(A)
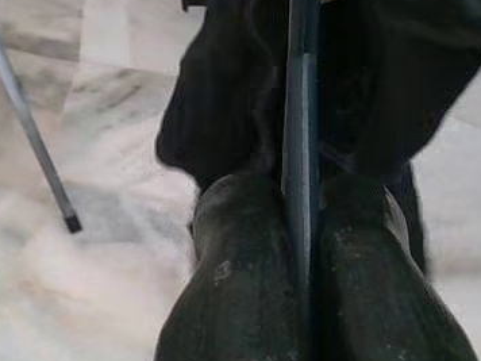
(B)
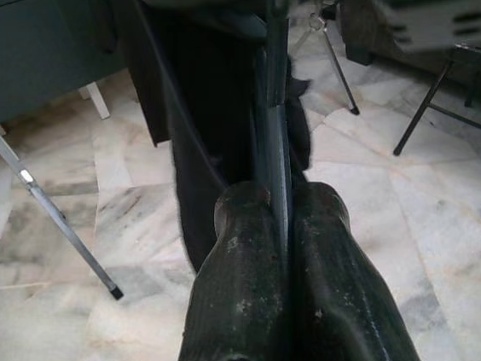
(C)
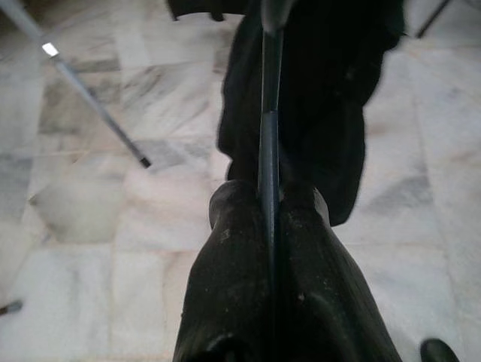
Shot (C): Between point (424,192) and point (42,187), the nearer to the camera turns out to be point (424,192).
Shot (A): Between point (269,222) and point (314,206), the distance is 0.7 centimeters.
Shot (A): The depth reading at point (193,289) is 6.8 centimeters.
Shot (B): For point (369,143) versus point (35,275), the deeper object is point (369,143).
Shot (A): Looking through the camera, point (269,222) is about 7.7 centimeters away.
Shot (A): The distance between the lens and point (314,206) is 7.9 centimeters.
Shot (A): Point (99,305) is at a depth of 90.2 centimeters.
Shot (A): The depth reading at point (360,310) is 6.1 centimeters.
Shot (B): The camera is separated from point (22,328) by 90.7 centimeters.
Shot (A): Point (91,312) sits 89.5 centimeters from the camera.
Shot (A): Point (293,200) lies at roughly 8.0 centimeters from the camera.
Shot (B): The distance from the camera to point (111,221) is 112.0 centimeters.
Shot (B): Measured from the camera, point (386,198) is 104.9 centimeters away.
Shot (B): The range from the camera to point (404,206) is 101.7 centimeters.
